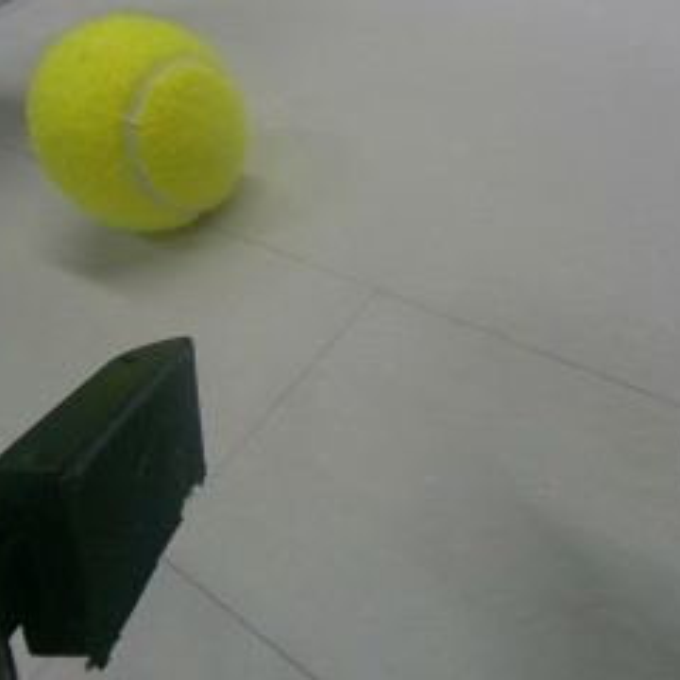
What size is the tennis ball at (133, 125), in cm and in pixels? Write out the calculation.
Actual size ≈ 6.3 cm
Endpoints: (66, 194), (210, 49)
Size in pixels = √((210 - 66)² + (194 - 49)²) = 204 px
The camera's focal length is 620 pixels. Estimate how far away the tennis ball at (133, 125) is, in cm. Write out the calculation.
Depth = focal length × actual size / size in pixels = 620 × 6.3 / 204 = 19.1 cm
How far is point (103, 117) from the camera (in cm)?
17.3
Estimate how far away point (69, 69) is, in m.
0.175
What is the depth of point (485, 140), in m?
0.230
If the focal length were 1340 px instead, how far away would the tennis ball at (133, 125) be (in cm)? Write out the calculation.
Depth = focal length × actual size / size in pixels = 1340 × 6.3 / 204 = 41.4 cm
